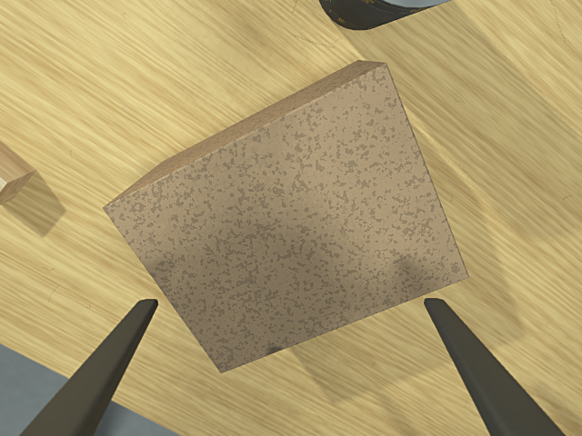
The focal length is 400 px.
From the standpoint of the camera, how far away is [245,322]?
0.690ft

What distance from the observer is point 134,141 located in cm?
26.7

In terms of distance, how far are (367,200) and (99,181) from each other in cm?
19.2

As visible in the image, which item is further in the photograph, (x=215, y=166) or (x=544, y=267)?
(x=544, y=267)

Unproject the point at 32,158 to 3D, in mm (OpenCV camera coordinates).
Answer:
(-175, -40, 273)

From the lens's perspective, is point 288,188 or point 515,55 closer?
point 288,188

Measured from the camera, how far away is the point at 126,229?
0.630 feet

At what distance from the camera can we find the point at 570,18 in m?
0.234

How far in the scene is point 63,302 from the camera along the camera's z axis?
31.6cm

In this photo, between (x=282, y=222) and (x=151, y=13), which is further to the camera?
(x=151, y=13)

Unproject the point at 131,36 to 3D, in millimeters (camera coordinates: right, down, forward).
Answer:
(-96, -109, 243)

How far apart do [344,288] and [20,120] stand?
9.22 inches

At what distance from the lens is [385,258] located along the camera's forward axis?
19.4cm

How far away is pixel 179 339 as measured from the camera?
32.7 centimetres

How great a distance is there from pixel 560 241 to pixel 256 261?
0.226 metres

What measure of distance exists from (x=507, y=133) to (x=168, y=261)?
0.221 meters

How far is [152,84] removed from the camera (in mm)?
253
